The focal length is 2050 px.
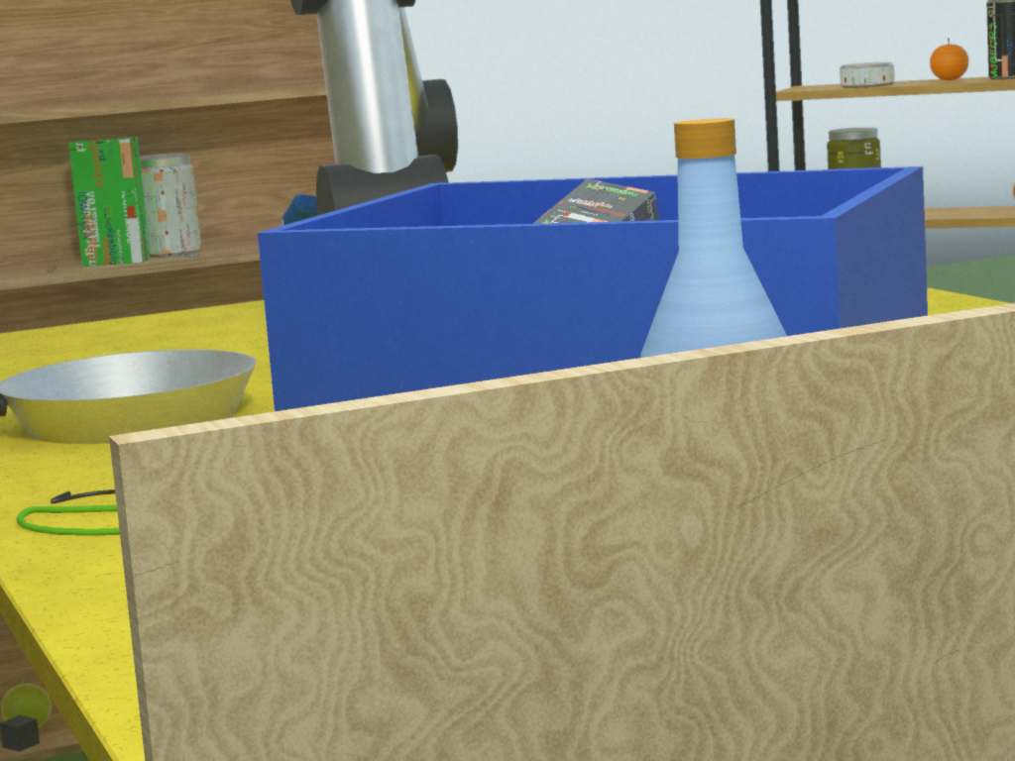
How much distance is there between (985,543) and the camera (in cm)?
103.6

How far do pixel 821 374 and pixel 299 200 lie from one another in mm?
1206

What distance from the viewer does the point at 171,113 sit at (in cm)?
304.3

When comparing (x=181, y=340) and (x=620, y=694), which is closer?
(x=620, y=694)

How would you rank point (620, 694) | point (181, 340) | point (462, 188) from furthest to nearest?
point (181, 340) → point (462, 188) → point (620, 694)

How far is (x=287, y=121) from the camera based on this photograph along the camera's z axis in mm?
3110

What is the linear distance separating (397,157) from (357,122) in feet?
0.15

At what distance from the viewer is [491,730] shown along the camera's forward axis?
945 mm

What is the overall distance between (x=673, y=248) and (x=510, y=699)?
1.408 ft

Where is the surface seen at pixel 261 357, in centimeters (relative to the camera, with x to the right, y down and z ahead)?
(-26.6, -2.5, 221.0)

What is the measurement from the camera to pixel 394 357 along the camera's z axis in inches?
54.35

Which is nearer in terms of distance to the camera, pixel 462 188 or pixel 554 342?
pixel 554 342

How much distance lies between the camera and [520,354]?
1.35 m

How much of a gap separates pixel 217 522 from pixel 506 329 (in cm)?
49.2

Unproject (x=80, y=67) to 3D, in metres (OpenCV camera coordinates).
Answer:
(-0.623, -0.456, 2.984)

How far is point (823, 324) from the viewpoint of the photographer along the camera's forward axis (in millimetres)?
1267

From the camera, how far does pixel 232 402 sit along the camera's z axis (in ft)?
6.17

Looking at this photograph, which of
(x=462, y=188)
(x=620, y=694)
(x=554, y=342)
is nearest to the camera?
(x=620, y=694)

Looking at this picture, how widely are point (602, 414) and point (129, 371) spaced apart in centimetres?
114.9

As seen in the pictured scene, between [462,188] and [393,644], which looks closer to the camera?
[393,644]

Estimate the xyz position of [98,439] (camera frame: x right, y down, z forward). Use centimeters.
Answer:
(-36.4, 5.2, 181.9)

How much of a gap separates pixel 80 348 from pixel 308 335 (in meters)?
1.02

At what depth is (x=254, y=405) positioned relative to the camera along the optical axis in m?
1.94
